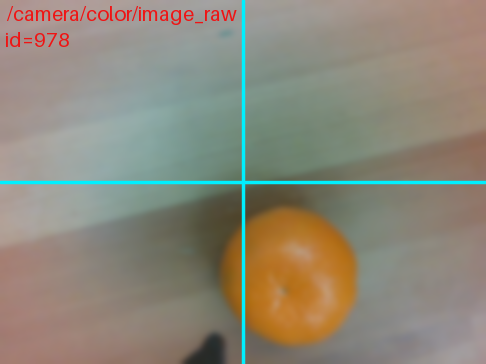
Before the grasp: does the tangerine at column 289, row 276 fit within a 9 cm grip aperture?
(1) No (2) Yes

2

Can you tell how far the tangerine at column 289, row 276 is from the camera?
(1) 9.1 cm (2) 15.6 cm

2

